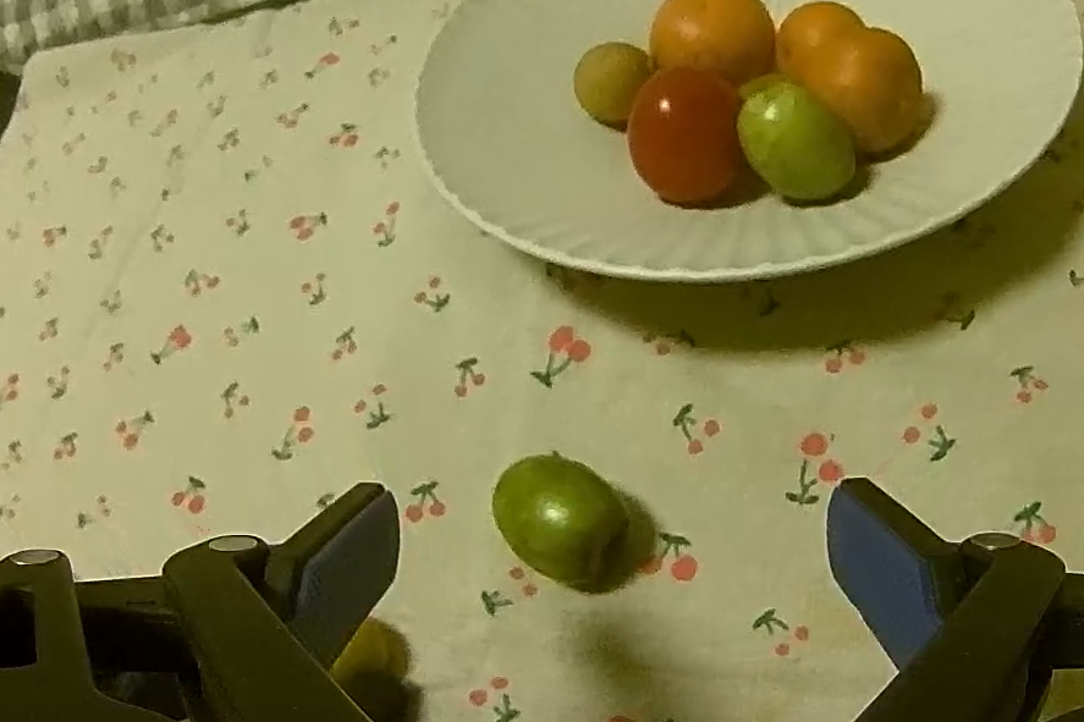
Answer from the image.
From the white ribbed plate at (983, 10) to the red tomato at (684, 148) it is 4.7 in.
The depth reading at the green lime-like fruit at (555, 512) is 7.9 in.
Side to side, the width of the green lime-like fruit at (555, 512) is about 1.3 in.
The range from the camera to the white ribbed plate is 10.9 in.
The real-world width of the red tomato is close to 1.2 in.
